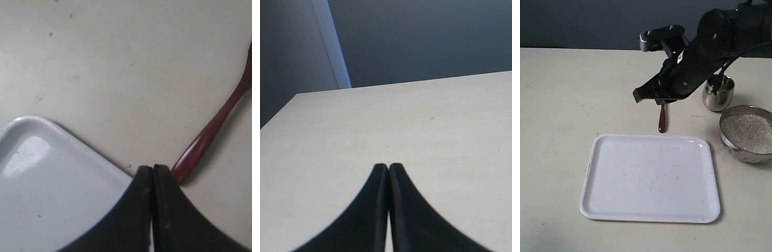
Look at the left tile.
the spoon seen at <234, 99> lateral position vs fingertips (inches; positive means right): +2.8
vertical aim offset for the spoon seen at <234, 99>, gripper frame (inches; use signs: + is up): +0.2
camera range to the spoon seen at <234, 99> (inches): 9.0
